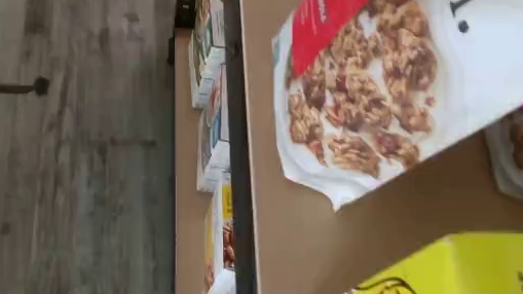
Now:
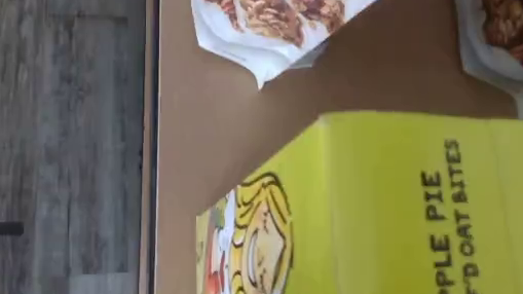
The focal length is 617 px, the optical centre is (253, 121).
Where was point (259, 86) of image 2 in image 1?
[335, 208]
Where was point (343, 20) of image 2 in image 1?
[418, 158]
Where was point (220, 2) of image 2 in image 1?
[308, 144]
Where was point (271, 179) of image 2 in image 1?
[396, 282]
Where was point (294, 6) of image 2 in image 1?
[375, 148]
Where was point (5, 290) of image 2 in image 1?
out of view
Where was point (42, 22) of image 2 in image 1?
[78, 149]
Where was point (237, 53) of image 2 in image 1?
[318, 183]
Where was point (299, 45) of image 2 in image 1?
[376, 177]
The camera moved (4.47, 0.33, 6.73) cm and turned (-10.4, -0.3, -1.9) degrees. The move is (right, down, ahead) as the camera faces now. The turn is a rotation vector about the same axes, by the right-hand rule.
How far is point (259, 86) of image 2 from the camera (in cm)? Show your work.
In image 1: (335, 208)
Lens distortion: small
With the camera's turn undone = (335, 208) rotated by (10.4, 0.3, 1.9) degrees = (336, 98)
Disparity in x = 336 - 259 = 77 px
Pixels from centre = 336 - 253 = 83 px
Depth = (focal length * move right - pixels from centre * move ahead) / disparity = (617 * 4.47 - 83 * 6.73) / 77 = (2757.99 - 558.59) / 77 = 2199.4 / 77 = 28.6 cm
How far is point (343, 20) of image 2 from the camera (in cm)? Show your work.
In image 1: (418, 158)
Lens distortion: small
With the camera's turn undone = (418, 158) rotated by (10.4, 0.3, 1.9) degrees = (423, 51)
Disparity in x = 423 - 343 = 80 px
Pixels from centre = 423 - 253 = 170 px
Depth = (focal length * move right - pixels from centre * move ahead) / disparity = (617 * 4.47 - 170 * 6.73) / 80 = (2757.99 - 1144.1) / 80 = 1613.89 / 80 = 20.2 cm
